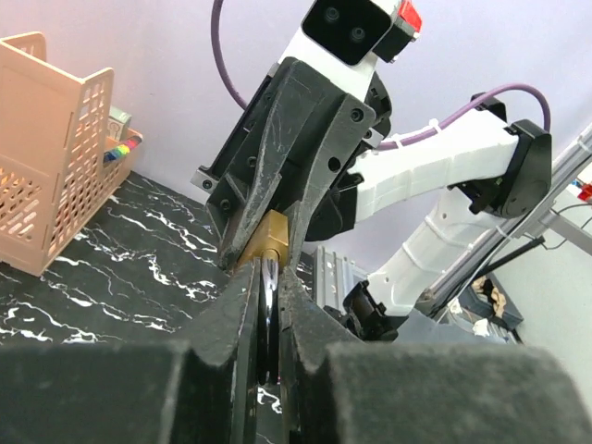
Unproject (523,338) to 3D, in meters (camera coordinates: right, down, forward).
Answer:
(1.513, 0.776, 2.722)

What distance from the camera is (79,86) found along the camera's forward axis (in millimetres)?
371

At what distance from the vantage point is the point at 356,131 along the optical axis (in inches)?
8.77

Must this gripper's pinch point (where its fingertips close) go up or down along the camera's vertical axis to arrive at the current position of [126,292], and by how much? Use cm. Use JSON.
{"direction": "down", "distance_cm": 8.0}

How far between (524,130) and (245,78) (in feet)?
1.571

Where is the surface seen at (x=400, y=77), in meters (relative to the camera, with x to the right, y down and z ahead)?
(0.184, -0.255, 0.714)

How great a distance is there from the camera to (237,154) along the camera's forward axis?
228 millimetres

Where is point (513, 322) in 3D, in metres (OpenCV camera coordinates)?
(1.446, 0.669, 2.714)

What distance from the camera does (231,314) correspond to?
9.4 centimetres

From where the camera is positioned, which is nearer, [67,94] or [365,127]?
[365,127]

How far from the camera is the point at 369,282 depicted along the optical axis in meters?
0.598

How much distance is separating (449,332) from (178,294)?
621 millimetres

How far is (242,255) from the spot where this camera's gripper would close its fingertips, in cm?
2.7

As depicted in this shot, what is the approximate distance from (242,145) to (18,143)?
0.318 metres

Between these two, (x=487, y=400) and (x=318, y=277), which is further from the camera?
(x=318, y=277)

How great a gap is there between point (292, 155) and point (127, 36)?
0.634m

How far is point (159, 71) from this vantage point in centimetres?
71.7

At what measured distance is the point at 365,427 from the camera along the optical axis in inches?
1.18

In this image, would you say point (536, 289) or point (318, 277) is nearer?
point (318, 277)

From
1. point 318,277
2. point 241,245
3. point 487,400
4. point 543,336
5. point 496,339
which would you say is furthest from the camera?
point 543,336

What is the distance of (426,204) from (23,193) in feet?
2.349

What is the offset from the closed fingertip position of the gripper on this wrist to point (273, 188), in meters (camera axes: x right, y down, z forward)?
(-0.001, -0.035, 0.042)

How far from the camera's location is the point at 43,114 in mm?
386

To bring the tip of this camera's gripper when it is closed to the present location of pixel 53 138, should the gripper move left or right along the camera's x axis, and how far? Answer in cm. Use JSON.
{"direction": "left", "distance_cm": 24.1}

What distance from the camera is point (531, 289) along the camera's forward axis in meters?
2.848

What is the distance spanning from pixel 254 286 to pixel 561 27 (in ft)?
2.569

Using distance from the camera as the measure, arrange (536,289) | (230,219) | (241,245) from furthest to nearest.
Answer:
(536,289)
(230,219)
(241,245)
